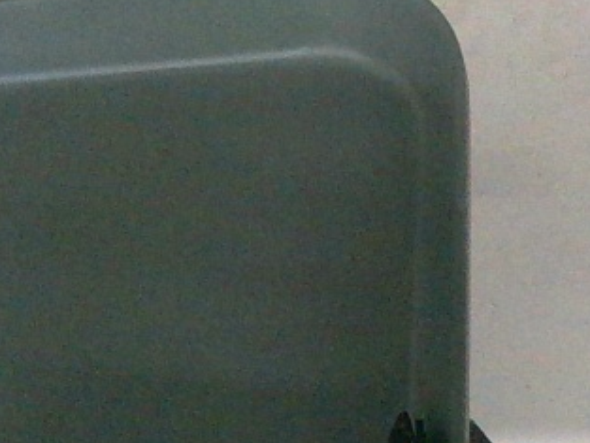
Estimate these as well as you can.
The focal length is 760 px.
Estimate the camera's range to the surface at (204, 176). I need it in cm.
Answer: about 13.9cm
Give the depth of the surface at (215, 215) relative to the camera. I need it in cm.
Answer: about 13.4cm
So how far away from us is the surface at (317, 236) in this picture, in cm?
Answer: about 12.7cm
Say the depth of the surface at (159, 338). I need it in cm.
Answer: about 12.3cm
how far away is the surface at (347, 117) from the camera in this shot
I need it in cm.
Answer: about 13.8cm
farther from camera: the surface at (108, 142) than the surface at (298, 362)? Answer yes or no.
Answer: yes
What's the spatial distance between the surface at (108, 142) and the surface at (317, 236), in cm?
Answer: about 4.9cm
